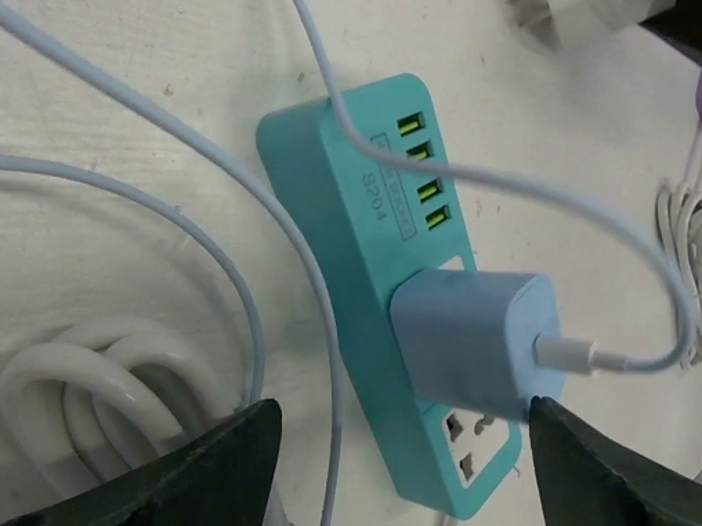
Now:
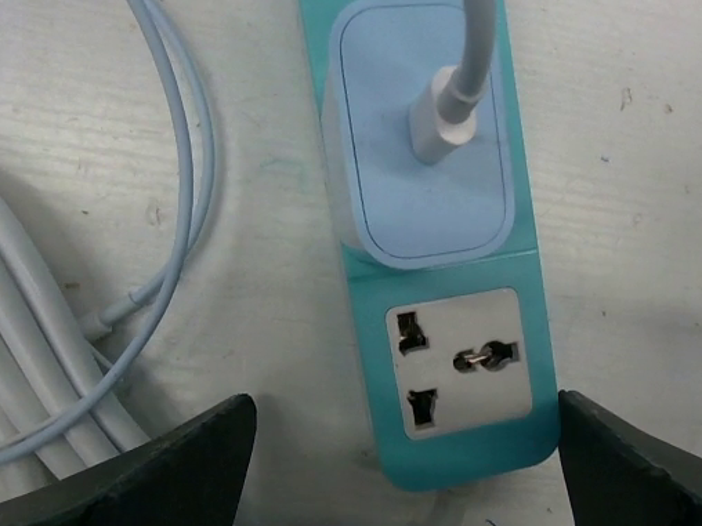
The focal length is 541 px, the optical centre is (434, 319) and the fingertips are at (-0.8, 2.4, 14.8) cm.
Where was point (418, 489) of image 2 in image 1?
[467, 518]
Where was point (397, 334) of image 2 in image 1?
[448, 432]
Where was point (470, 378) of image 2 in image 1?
[483, 436]
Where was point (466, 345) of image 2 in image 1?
[477, 418]
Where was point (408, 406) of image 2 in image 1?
[460, 470]
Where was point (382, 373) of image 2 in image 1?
[446, 458]
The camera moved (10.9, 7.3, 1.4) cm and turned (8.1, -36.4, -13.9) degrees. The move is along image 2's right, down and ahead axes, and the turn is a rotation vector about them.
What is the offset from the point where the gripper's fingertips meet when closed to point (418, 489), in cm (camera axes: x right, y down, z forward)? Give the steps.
Same point in image 1: (467, 518)
Lens distortion: small
Without the rotation = (467, 518) rotated by (-8.1, 36.4, 13.9) degrees = (813, 736)
Disparity in x = 813 - 418 = 395 px
Pixels from centre = 813 - 434 = 379 px
Depth = (focal length * move right - pixels from centre * move ahead) / disparity = (541 * 10.9 - 379 * 1.4) / 395 = (5896.9 - 530.6) / 395 = 5366.3 / 395 = 13.6 cm
Right of the camera = (x - centre x) * depth / focal length = (418 - 434) * 13.6 / 541 = -0.4 cm
Down from the camera = (y - centre y) * depth / focal length = (489 - 319) * 13.6 / 541 = 4.3 cm
From the fingertips = (right, down, depth) - fingertips = (-0.4, 4.3, 13.6) - (-0.8, 2.4, 14.8) = (0.4, 1.9, -1.2) cm
Between the fingers? yes
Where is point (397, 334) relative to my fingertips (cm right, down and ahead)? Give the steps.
Same point in image 1: (448, 432)
Lens distortion: small
Without the rotation = (448, 432) rotated by (-8.1, 36.4, 13.9) degrees = (809, 607)
Disparity in x = 809 - 397 = 412 px
Pixels from centre = 809 - 434 = 375 px
Depth = (focal length * move right - pixels from centre * move ahead) / disparity = (541 * 10.9 - 375 * 1.4) / 412 = (5896.9 - 525) / 412 = 5371.9 / 412 = 13.0 cm
Right of the camera = (x - centre x) * depth / focal length = (397 - 434) * 13.0 / 541 = -0.9 cm
Down from the camera = (y - centre y) * depth / focal length = (334 - 319) * 13.0 / 541 = 0.4 cm
From the fingertips = (right, down, depth) - fingertips = (-0.9, 0.4, 13.0) - (-0.8, 2.4, 14.8) = (-0.1, -2.0, -1.8) cm
Between the fingers? no
